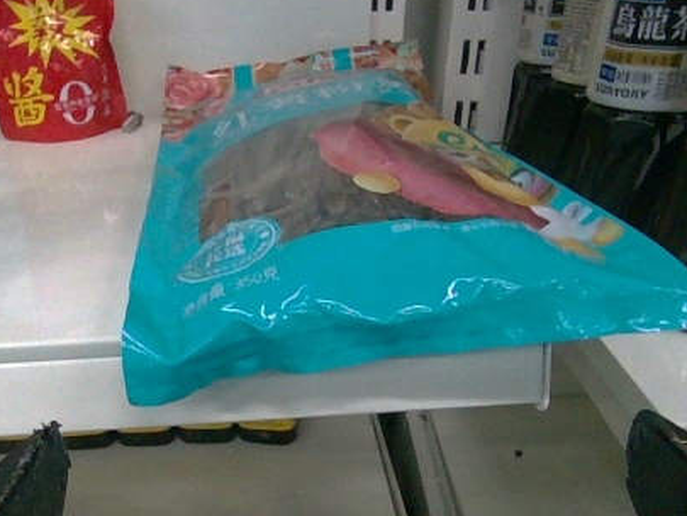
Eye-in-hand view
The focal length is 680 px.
What's the left-right separation from the fingertips to the teal snack bag located at (387,226)? [millimetres]
Answer:
Right by 33 millimeters
would 71 millimeters of forward travel leave the gripper short of the teal snack bag located at (387,226)
Return a boolean.
Answer:
True
